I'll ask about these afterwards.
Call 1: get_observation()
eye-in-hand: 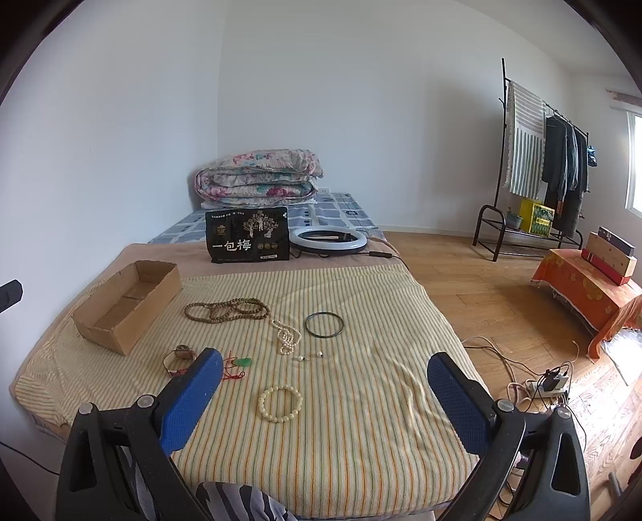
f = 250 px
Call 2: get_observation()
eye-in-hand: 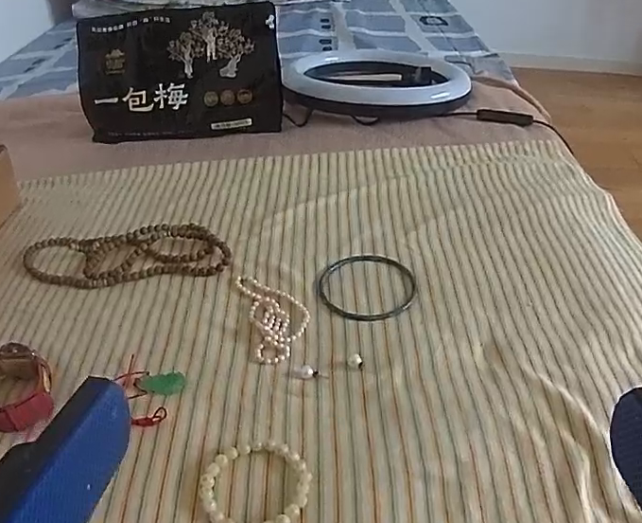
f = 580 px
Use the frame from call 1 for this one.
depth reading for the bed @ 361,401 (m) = 0.305
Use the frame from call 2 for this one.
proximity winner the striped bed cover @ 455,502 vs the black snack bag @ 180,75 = striped bed cover
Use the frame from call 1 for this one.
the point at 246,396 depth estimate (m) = 0.302
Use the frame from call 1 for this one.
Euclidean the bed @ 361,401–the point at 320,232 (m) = 0.668
